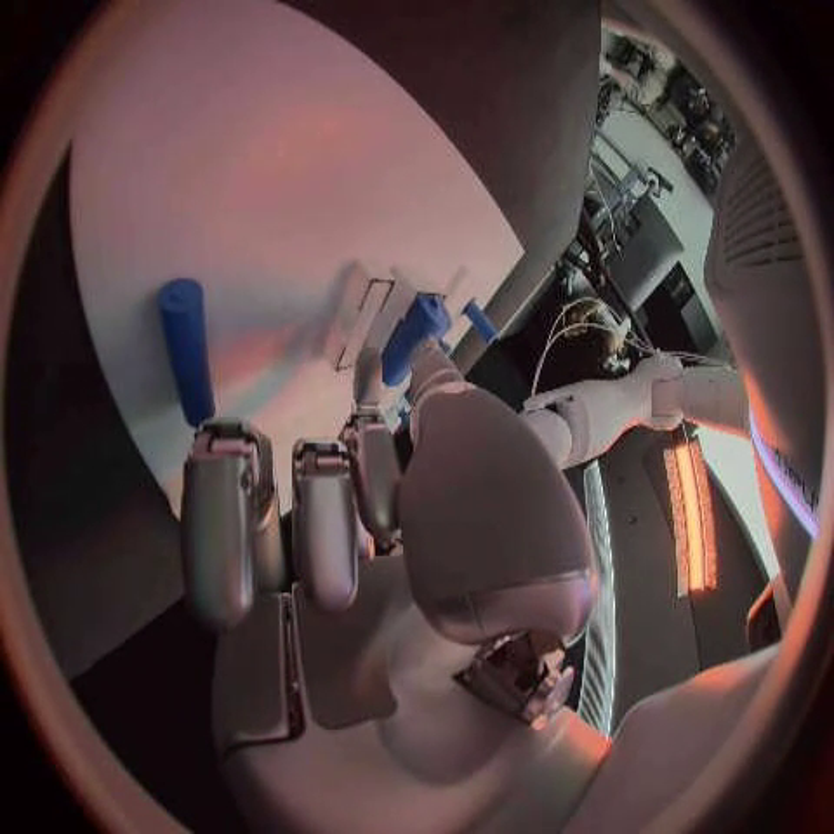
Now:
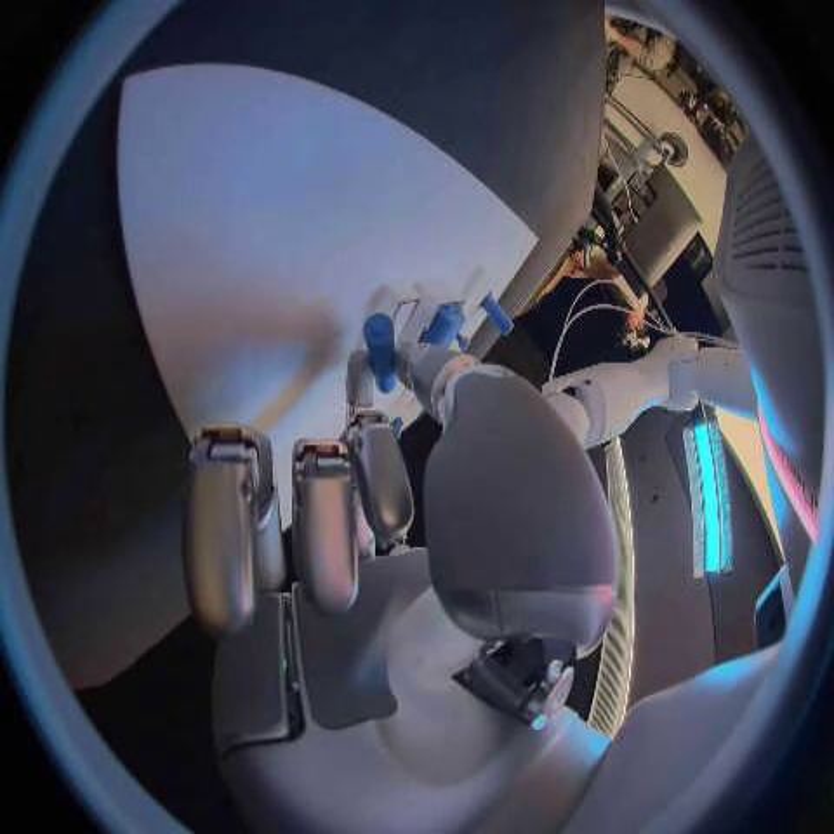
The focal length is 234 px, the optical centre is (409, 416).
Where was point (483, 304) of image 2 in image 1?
[467, 311]
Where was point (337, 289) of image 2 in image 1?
[304, 255]
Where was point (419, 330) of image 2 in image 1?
[394, 320]
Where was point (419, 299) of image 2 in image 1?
[394, 282]
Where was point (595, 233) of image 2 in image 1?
[579, 258]
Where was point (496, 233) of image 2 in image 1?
[482, 232]
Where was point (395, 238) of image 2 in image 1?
[371, 209]
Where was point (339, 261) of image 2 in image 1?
[307, 222]
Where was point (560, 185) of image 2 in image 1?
[549, 195]
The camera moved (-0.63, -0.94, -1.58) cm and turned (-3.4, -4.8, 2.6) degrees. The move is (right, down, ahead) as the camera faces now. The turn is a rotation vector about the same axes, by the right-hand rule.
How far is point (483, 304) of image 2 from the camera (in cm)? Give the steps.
Match in image 1: (467, 311)
Lens distortion: too large to triangulate
Estimated depth ≈ 25.1 cm
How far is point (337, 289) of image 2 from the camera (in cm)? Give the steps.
Match in image 1: (304, 255)
Lens distortion: too large to triangulate
Estimated depth ≈ 9.8 cm
